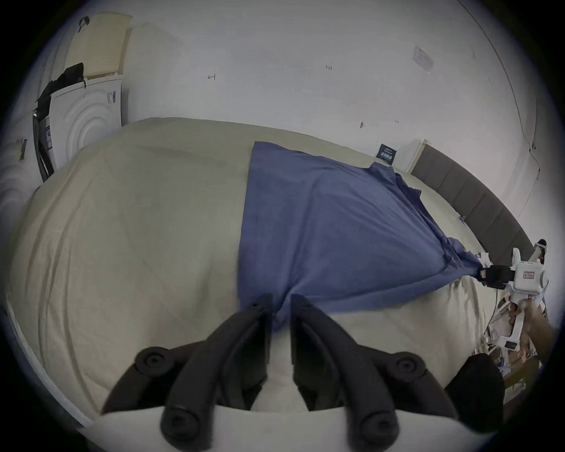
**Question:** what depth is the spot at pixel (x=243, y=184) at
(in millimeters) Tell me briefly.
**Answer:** Measured from the camera, the spot at pixel (x=243, y=184) is 287 millimeters away.

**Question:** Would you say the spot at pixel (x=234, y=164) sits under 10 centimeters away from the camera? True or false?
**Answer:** False

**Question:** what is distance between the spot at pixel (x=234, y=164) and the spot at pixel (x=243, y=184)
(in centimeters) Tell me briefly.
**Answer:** Straight-line distance, the spot at pixel (x=234, y=164) to the spot at pixel (x=243, y=184): 8.5 centimeters.

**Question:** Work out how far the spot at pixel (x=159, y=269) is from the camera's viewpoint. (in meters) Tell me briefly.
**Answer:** The camera sees the spot at pixel (x=159, y=269) at a depth of 0.141 meters.

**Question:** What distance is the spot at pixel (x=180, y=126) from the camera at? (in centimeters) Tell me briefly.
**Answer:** Relative to the camera, the spot at pixel (x=180, y=126) sits at a depth of 54.9 centimeters.

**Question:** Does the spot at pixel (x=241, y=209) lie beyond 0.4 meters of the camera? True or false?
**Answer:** False

